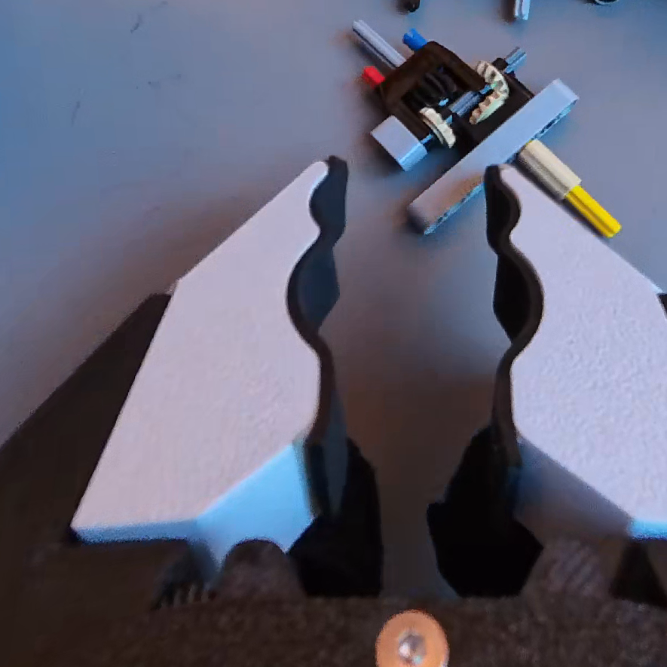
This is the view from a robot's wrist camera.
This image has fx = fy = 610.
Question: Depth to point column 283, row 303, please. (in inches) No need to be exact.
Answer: 4 in

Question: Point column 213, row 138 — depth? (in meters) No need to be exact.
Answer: 0.18 m

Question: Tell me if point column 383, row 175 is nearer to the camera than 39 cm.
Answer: Yep

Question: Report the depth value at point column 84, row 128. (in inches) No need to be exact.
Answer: 7 in

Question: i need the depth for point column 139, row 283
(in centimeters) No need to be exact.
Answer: 18 cm

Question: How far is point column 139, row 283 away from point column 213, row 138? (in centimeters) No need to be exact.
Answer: 5 cm

